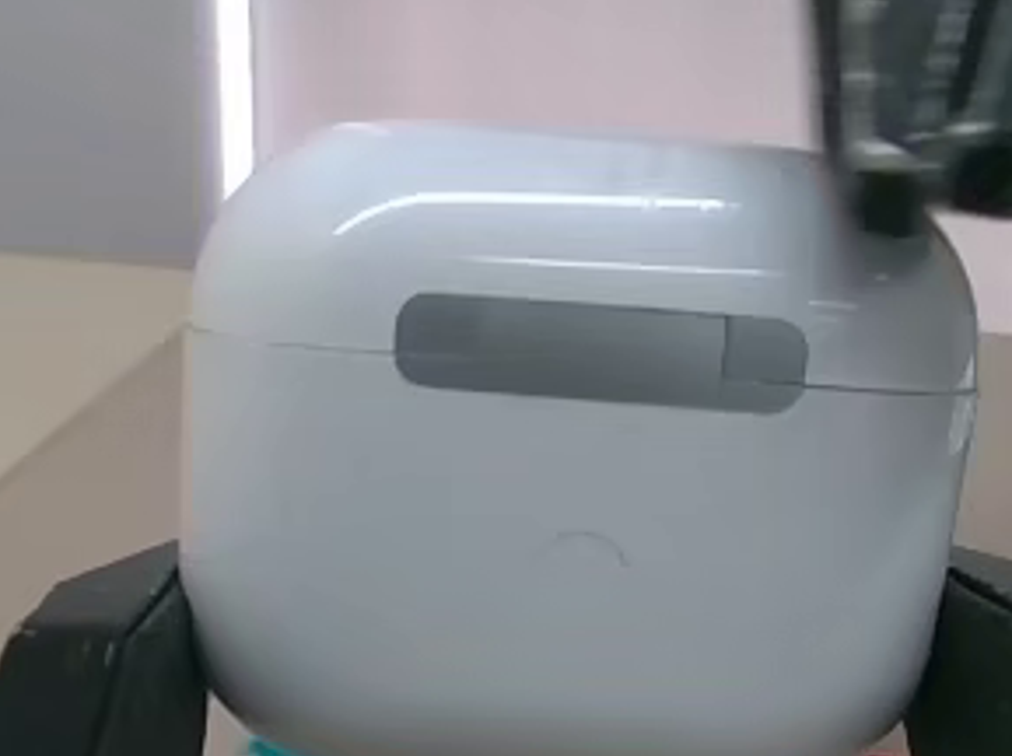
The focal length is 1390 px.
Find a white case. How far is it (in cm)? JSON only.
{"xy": [576, 439], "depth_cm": 8.4}
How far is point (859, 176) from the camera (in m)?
0.075
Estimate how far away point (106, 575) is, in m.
0.096
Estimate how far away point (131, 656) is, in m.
0.082
